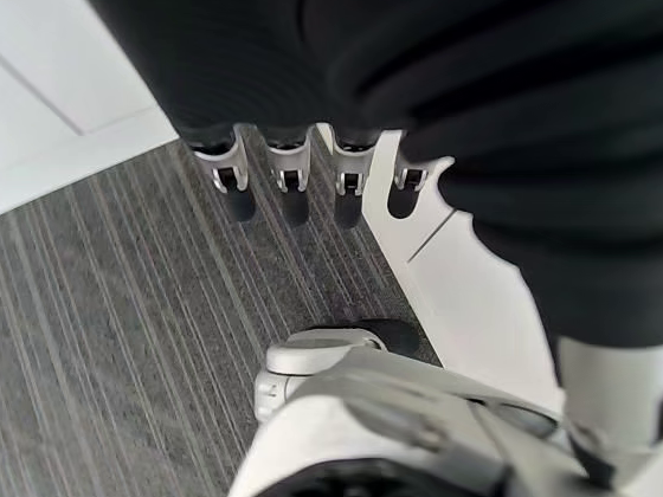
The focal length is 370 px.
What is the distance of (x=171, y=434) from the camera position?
0.602 metres

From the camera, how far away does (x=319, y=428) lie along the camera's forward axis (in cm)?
9.1

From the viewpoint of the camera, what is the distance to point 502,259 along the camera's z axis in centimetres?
6.9

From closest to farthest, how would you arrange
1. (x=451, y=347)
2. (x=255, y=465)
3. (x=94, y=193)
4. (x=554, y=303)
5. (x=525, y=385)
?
(x=554, y=303)
(x=255, y=465)
(x=525, y=385)
(x=451, y=347)
(x=94, y=193)

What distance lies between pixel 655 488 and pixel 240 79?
14.15 inches

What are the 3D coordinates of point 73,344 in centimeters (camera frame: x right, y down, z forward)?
(-44.5, 16.8, 65.3)

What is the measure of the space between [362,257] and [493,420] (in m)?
0.547

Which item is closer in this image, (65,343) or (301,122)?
(301,122)

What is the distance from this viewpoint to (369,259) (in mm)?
635

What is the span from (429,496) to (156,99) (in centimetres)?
10.2

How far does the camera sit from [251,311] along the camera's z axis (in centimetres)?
63.6

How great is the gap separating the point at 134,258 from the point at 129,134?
22.2cm

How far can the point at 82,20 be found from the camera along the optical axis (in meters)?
0.485

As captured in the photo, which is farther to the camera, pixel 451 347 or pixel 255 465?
pixel 451 347

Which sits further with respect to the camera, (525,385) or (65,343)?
(65,343)

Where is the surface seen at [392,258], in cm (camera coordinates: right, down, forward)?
(10.4, 1.8, 62.8)

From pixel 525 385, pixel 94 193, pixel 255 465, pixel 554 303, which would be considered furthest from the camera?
pixel 94 193

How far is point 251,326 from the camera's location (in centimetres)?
63.1

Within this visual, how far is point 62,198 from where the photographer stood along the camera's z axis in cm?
71.8

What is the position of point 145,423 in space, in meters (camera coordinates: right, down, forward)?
(-0.308, 0.290, 0.610)

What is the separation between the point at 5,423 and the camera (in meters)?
0.631

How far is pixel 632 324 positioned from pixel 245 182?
0.435 ft

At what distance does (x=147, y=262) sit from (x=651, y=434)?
724 millimetres
